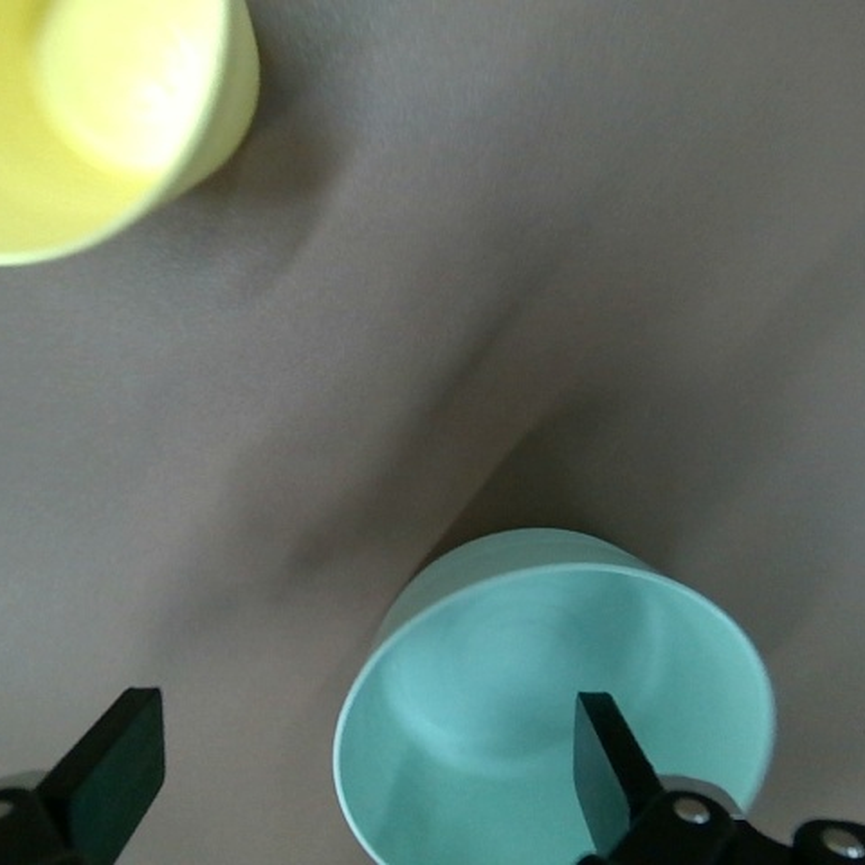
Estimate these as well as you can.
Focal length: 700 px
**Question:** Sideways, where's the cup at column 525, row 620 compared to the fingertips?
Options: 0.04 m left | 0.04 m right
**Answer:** 0.04 m right

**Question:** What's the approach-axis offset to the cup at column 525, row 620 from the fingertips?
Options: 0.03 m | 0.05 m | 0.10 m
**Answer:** 0.05 m

